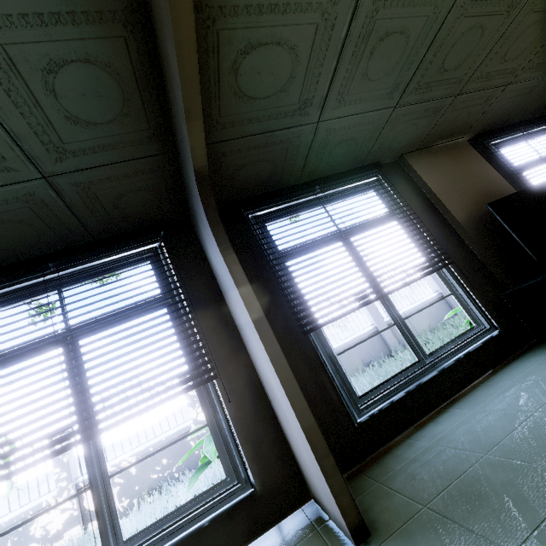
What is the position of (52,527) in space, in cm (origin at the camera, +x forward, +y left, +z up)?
(630, 509, -588)

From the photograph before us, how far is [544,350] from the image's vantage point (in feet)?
8.64

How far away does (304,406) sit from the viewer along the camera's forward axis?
1.65 meters

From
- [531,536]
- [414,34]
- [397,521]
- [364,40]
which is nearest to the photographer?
[531,536]

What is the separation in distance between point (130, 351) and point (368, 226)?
291cm

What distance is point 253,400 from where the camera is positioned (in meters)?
2.35

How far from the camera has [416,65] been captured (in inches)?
102

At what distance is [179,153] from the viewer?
6.88 ft

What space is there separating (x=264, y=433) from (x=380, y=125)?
339 cm

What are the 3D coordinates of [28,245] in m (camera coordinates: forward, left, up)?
(2.36, 2.11, 0.24)

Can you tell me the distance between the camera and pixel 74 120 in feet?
5.58

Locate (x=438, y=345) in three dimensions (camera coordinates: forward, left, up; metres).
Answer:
(6.98, -4.22, -1.84)

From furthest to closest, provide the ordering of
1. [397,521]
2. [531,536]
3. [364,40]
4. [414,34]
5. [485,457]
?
1. [414,34]
2. [364,40]
3. [485,457]
4. [397,521]
5. [531,536]

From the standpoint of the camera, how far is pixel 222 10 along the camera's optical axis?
1.56m

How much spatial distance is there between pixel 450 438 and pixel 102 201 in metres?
3.27

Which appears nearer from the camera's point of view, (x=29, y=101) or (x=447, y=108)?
(x=29, y=101)

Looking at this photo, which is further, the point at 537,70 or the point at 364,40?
the point at 537,70

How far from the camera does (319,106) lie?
2.48m

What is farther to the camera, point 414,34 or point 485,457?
point 414,34

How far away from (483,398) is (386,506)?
1345 mm

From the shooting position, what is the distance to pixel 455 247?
3436 millimetres

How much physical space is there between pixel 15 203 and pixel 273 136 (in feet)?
6.89

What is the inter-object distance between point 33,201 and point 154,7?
5.29 feet
